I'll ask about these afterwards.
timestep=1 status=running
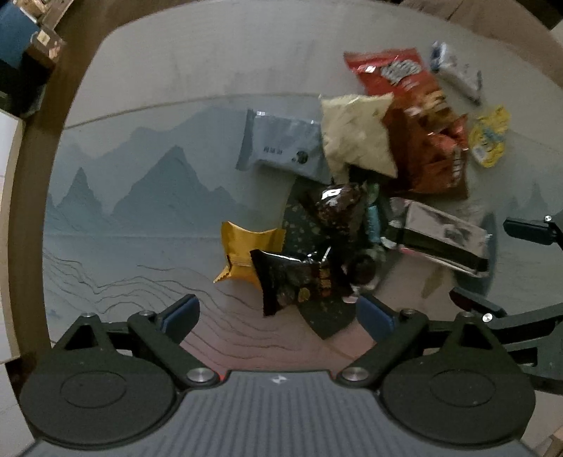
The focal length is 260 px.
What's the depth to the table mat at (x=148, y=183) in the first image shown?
The camera is 9.4in from the table mat at (x=148, y=183) in the first image shown.
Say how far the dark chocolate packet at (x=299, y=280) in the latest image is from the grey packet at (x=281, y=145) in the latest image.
About 4.8in.
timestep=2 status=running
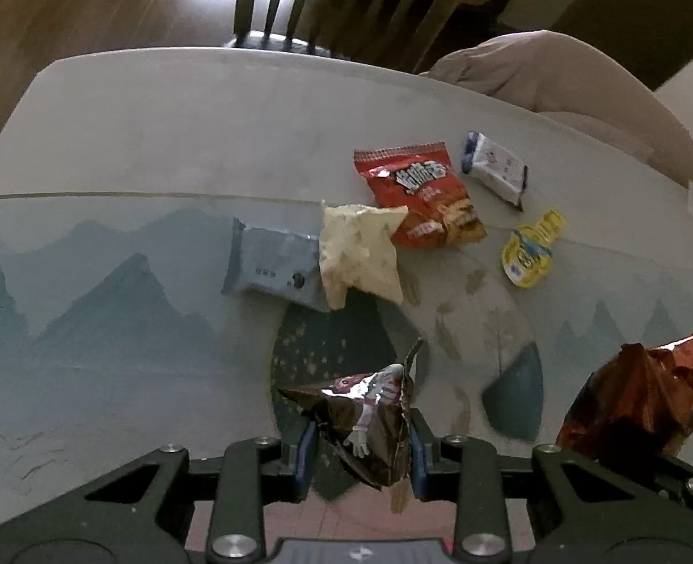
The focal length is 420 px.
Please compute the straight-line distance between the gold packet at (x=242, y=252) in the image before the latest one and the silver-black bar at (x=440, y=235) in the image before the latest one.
Just about 7.4in.
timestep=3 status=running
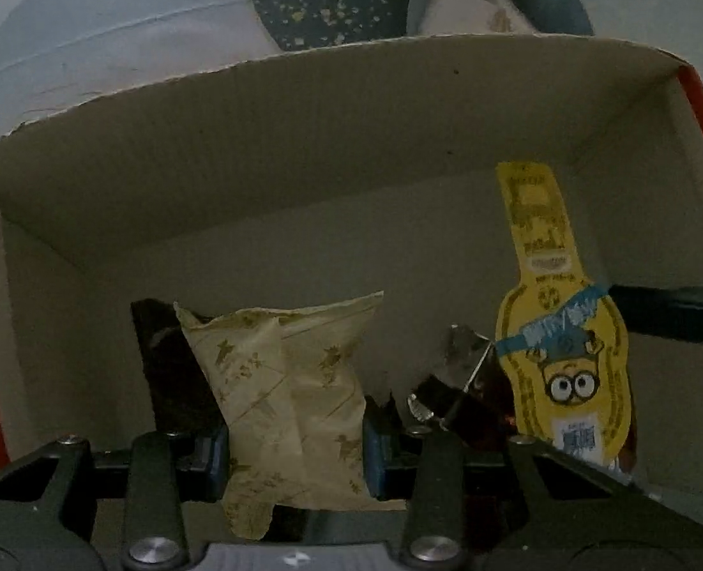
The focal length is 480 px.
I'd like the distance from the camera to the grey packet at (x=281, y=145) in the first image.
I'd estimate 9.2in.
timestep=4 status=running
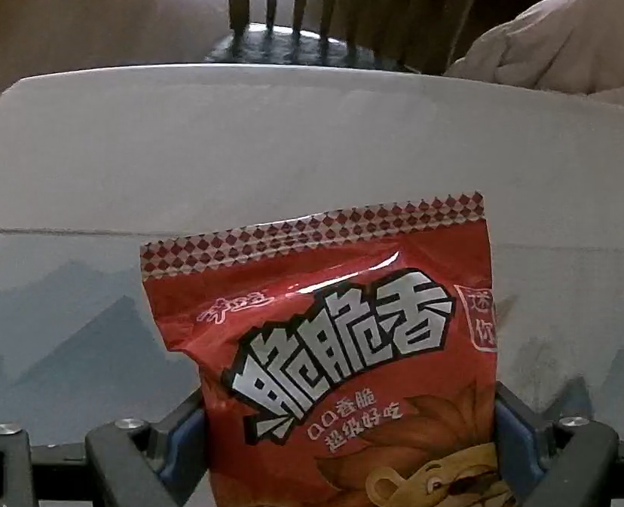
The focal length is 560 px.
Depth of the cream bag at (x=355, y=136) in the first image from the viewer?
Somewhere near 7.9in.
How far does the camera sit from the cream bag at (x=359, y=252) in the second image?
Maybe 11.7in.
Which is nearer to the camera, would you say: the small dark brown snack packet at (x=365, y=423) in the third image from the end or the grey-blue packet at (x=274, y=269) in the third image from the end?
Pretty sure it's the small dark brown snack packet.
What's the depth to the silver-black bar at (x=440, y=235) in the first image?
8.8in or so.
